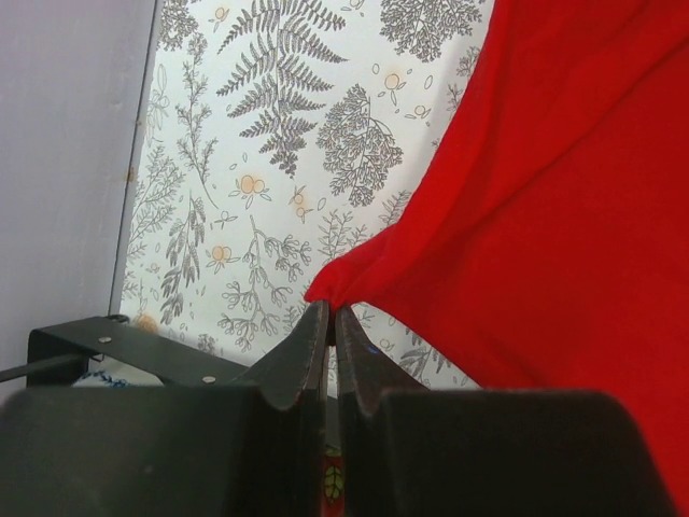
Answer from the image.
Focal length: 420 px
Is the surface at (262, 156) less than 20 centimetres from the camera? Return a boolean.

False

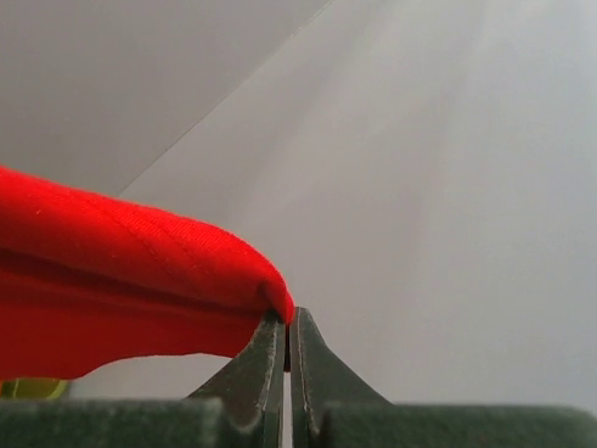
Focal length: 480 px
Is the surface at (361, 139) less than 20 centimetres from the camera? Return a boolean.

False

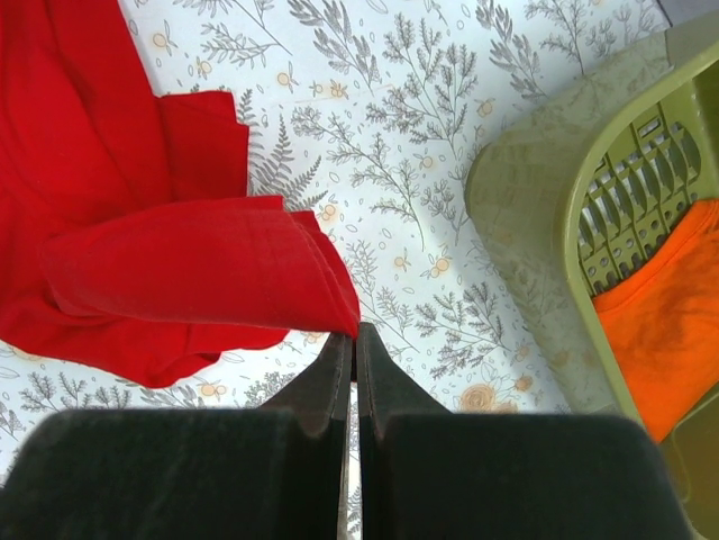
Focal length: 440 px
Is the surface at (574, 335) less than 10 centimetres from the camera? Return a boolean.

False

